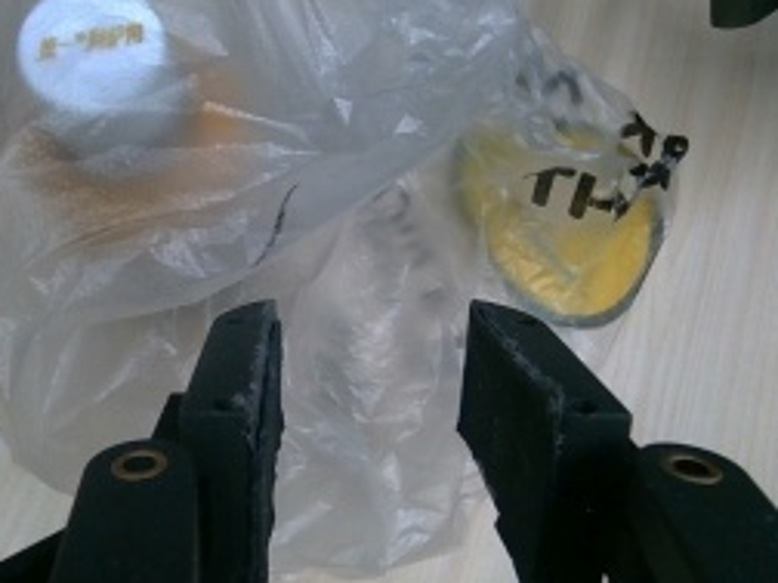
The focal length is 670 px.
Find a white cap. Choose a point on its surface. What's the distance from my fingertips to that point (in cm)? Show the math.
Where the fingertips would meet: pixel (372, 359), depth ≈ 11.4 cm
White cap: pixel (94, 57), depth ≈ 13.1 cm
Forward = object depth - fingertip depth = 13.1 - 11.4 = 1.7 cm
Right of the fingertips ≈ -5.3 cm
Down from the fingertips ≈ -5.8 cm
Distance = √(forward² + right² + down²) = √(1.7² + (-5.3)² + (-5.8)²) = 8.0 cm
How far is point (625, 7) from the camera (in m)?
0.339
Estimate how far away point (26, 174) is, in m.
0.132
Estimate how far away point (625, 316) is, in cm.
30.5
